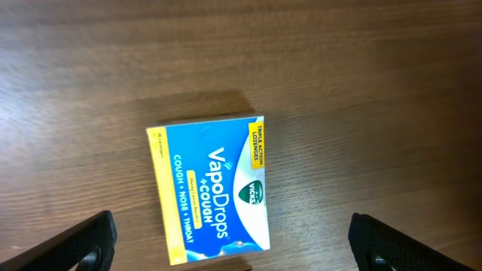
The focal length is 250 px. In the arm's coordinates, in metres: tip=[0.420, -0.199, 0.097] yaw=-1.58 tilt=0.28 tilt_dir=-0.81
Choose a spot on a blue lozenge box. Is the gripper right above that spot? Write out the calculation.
Blue lozenge box: at (208, 153)
Where the gripper would land: (215, 156)
Error right in the image ≈ -0.005 m
Error up in the image ≈ 0.003 m
Image right, in the arm's axes = (cos(yaw), sin(yaw)) = (cos(-1.58), sin(-1.58)) = (-0.009, -1.000)
Image up, in the arm's axes = (-sin(yaw), cos(yaw)) = (1.000, -0.009)
Move = error right * image right + error up * image up = -0.005 * (-0.009, -1.000) + 0.003 * (1.000, -0.009) = (0.003, 0.005) m
Goal = tip + move = (0.420, -0.199) + (0.003, 0.005) = (0.423, -0.194) m
Length of the move = sqrt(0.003^2 + 0.005^2) = 0.006 m
Lined up (within 0.02 m)? 0.006 < 0.02, so yes
